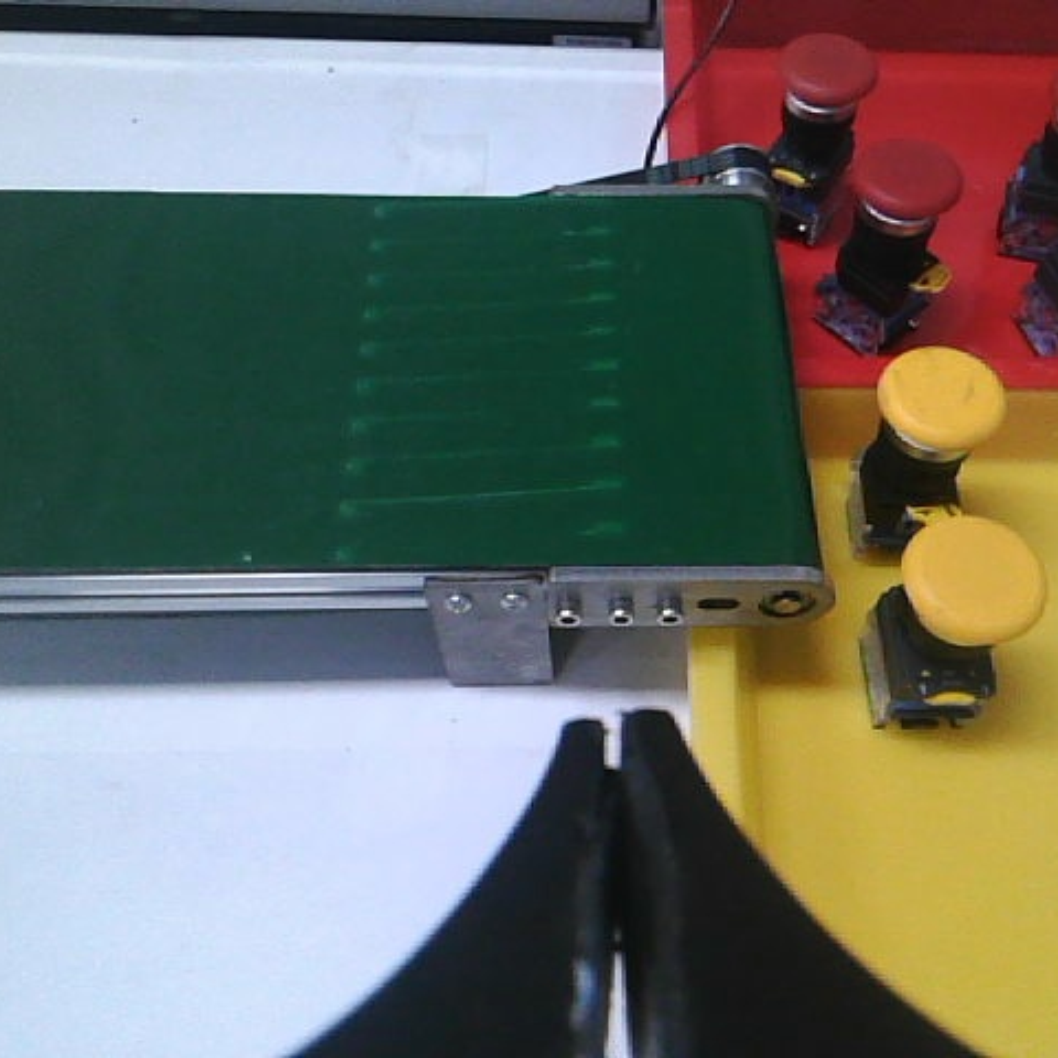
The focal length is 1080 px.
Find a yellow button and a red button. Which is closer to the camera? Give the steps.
Yellow button: at (977, 583), depth ≈ 28.7 cm
Red button: at (829, 71), depth ≈ 40.6 cm
Compare the depths: 28.7 < 40.6
Answer: yellow button
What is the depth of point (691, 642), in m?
0.329
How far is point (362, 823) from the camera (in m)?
0.330
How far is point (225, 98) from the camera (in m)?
0.510
